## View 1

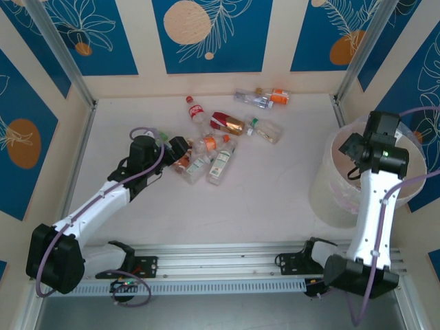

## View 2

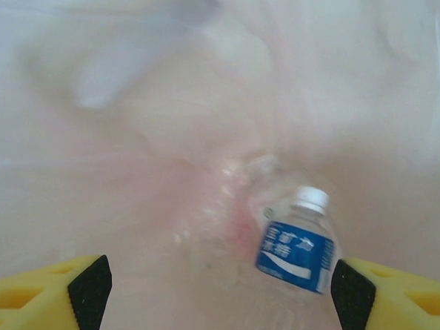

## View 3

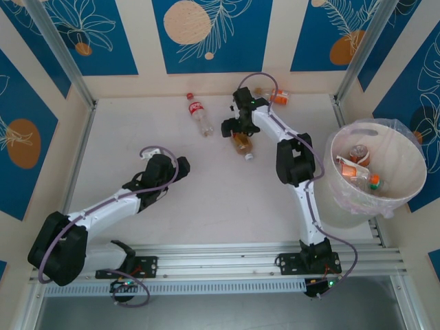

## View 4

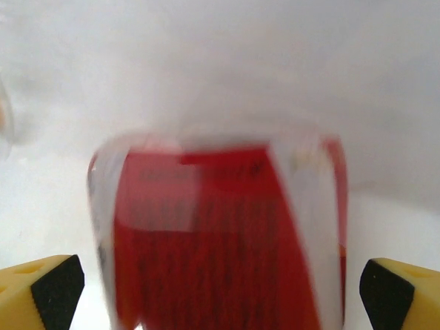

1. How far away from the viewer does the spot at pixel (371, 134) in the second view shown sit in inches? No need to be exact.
I'd say 9 inches.
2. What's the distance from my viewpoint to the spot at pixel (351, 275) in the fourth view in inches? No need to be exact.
Its depth is about 5 inches.
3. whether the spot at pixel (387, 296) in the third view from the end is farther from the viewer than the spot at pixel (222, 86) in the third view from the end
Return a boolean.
False
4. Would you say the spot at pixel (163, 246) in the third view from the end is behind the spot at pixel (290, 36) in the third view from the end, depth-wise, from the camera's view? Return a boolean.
True
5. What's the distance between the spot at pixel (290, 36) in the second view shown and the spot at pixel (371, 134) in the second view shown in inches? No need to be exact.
Looks like 4 inches.
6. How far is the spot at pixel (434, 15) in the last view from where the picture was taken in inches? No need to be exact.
That's 4 inches.
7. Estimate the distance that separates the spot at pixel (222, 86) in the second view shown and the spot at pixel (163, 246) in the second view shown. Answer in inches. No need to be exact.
About 10 inches apart.
